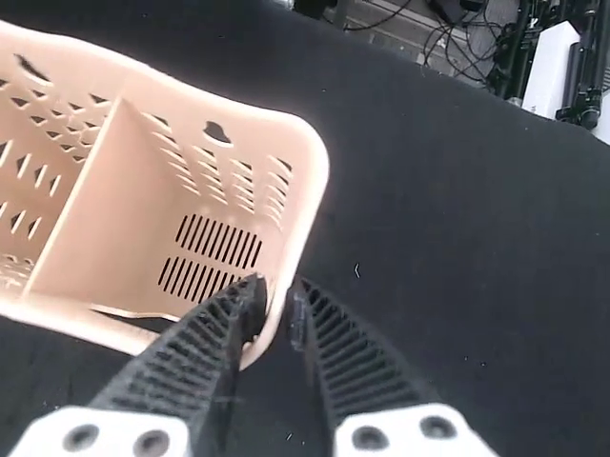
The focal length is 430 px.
how far away is the surface at (295, 71) from the camera in this shot
1. 30.3 cm 2. 135.8 cm 3. 64.2 cm 4. 287.4 cm
=> 1.
Tell me how far into the scene the surface at (534, 135) sits, measured from the camera.
1. 21.0 cm 2. 45.8 cm 3. 31.0 cm
=> 3.
Tell me how far into the scene the surface at (13, 441) sits, measured from the camera.
1. 13.6 cm 2. 41.2 cm 3. 23.7 cm
=> 3.
Pick the nearer of the surface at (112, 354) and the surface at (591, 223).
1. the surface at (591, 223) 2. the surface at (112, 354)
=> 2.
Work out which of the surface at (465, 165) and the surface at (298, 383) is closer to the camera.
1. the surface at (298, 383) 2. the surface at (465, 165)
=> 1.
